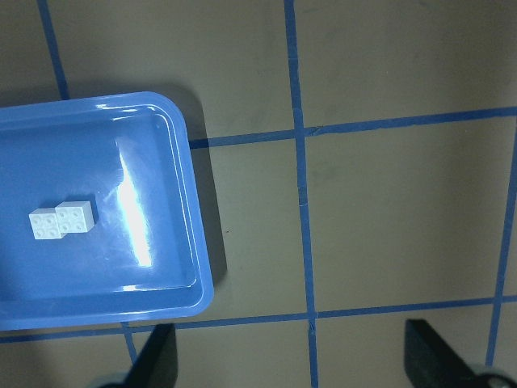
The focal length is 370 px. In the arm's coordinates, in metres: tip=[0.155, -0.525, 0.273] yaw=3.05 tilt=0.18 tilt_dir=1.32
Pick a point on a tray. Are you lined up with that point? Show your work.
Tray: pixel (106, 279)
Spot straight below the gripper: (278, 179)
Gap right in the image ≈ -0.217 m
Gap up in the image ≈ -0.129 m
Image right, in the arm's axes = (cos(yaw), sin(yaw)) = (cos(3.05), sin(3.05)) = (-0.996, 0.091)
Image up, in the arm's axes = (-sin(yaw), cos(yaw)) = (-0.091, -0.996)
Move = gap right × image right + gap up × image up = -0.217 × (-0.996, 0.091) + (-0.129) × (-0.091, -0.996) = (0.228, 0.109) m
Target = tip + move = (0.155, -0.525) + (0.228, 0.109) = (0.383, -0.416) m
Length of the move = √(0.228² + 0.109²) = 0.253 m
Lined up (within 0.02 m)? 0.253 ≥ 0.02, so no
